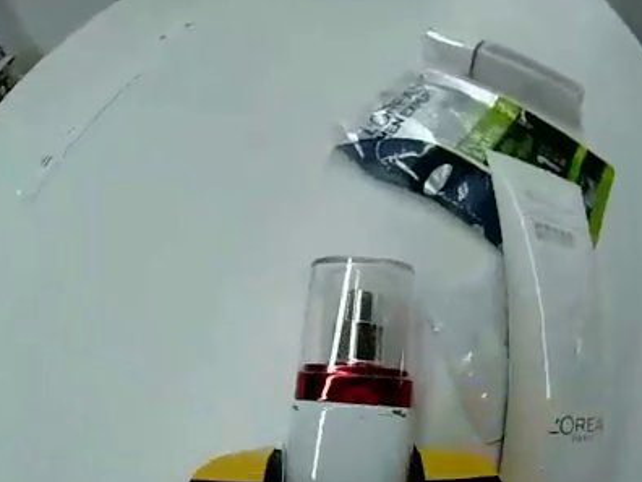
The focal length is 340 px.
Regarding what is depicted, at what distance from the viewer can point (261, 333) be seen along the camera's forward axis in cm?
14.3

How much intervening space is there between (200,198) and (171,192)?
0.024 m

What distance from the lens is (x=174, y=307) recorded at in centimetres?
15.5

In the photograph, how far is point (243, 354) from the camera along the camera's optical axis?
0.140 metres

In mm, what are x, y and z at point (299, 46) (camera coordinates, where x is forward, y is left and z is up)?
(266, 20, 172)

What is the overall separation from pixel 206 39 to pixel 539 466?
417 millimetres

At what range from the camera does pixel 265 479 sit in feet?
0.247

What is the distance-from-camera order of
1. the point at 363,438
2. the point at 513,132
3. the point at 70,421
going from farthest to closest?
the point at 513,132
the point at 70,421
the point at 363,438

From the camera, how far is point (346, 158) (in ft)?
0.614

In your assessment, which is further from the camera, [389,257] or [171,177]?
[171,177]

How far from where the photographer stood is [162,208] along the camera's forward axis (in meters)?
0.188

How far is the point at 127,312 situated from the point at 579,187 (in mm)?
250

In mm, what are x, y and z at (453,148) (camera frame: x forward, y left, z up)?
(179, -73, 54)

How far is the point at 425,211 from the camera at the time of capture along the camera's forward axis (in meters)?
0.165

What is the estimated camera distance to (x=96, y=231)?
0.620ft

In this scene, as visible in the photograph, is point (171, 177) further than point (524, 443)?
Yes

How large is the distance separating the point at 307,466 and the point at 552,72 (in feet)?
0.903

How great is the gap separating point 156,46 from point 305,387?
0.411 m

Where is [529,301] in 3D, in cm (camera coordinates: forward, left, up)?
(11.4, -8.1, -2.0)

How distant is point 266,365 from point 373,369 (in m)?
0.058

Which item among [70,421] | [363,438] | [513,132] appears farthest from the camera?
[513,132]

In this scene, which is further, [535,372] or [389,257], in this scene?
[389,257]

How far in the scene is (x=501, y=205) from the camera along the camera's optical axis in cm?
13.6
